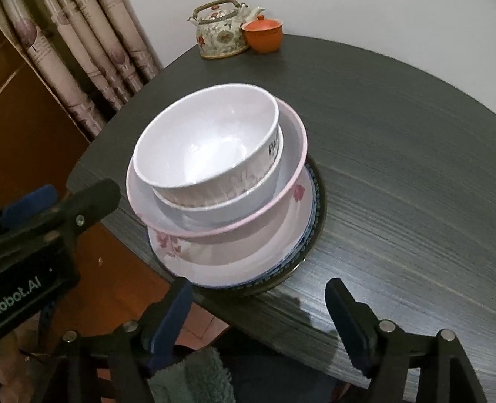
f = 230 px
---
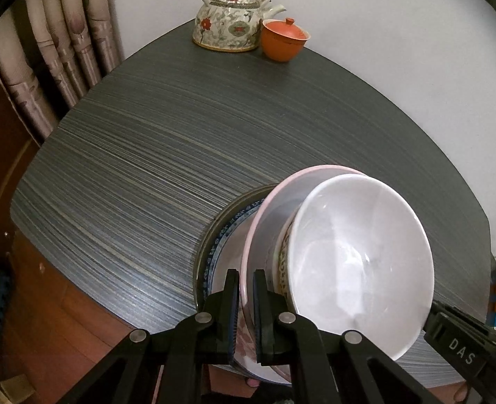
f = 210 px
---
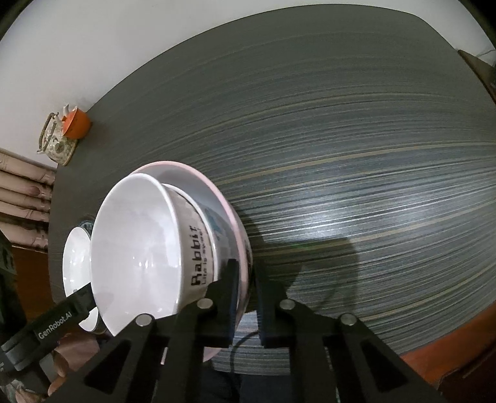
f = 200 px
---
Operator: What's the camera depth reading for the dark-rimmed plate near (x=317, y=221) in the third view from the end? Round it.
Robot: Estimated at 20 cm.
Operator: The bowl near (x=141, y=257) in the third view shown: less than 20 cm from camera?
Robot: Yep.
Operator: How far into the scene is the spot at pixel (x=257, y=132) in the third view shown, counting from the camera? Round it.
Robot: 20 cm.
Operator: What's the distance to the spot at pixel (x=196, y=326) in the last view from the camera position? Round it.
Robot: Its depth is about 6 cm.
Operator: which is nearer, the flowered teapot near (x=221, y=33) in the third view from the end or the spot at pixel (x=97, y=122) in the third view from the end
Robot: The closer one is the flowered teapot near (x=221, y=33) in the third view from the end.
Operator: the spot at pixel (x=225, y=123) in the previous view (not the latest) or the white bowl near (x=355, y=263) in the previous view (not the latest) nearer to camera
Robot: The white bowl near (x=355, y=263) in the previous view (not the latest) is nearer the lens.
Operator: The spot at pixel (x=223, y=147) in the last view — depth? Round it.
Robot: 21 cm or so.
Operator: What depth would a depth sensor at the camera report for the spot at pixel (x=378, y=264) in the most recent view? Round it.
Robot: I'd estimate 13 cm.
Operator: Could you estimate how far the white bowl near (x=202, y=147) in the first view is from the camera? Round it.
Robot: Looks like 19 cm.
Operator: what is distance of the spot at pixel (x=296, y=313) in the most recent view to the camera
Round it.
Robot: The camera is 7 cm from the spot at pixel (x=296, y=313) in the most recent view.
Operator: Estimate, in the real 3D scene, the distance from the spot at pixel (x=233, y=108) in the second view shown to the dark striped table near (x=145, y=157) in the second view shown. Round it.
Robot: Just about 13 cm.
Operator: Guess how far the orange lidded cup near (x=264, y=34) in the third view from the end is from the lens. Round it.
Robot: 38 cm or so.
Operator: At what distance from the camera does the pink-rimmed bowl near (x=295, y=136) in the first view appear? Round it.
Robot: It's roughly 16 cm from the lens.
